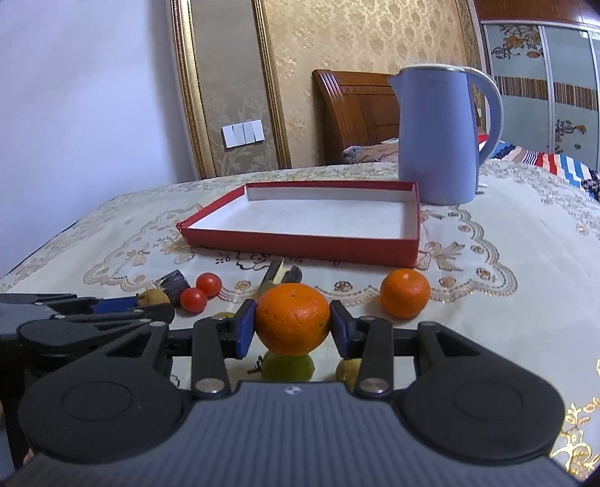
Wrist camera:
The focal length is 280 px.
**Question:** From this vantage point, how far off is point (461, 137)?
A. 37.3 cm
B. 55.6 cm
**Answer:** A. 37.3 cm

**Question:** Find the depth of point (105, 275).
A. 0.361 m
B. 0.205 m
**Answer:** A. 0.361 m

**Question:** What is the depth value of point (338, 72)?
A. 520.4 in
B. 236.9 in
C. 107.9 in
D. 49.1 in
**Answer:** D. 49.1 in

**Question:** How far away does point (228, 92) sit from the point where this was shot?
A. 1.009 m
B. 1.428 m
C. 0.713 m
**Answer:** A. 1.009 m

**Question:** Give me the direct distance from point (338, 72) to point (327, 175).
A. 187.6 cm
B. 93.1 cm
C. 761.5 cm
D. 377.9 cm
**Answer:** B. 93.1 cm

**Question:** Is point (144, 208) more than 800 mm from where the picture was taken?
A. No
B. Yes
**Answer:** A. No

